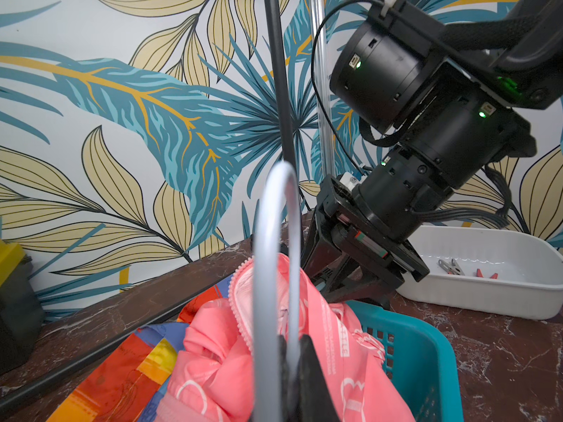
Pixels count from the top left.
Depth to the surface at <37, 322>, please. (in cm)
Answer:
47.8 cm
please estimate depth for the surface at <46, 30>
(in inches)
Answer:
18.1 in
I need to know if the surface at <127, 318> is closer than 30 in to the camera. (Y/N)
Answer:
Y
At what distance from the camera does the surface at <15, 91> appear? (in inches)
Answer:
17.9 in
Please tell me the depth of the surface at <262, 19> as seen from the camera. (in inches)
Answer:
26.3 in
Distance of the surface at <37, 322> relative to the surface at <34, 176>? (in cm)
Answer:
26.6 cm
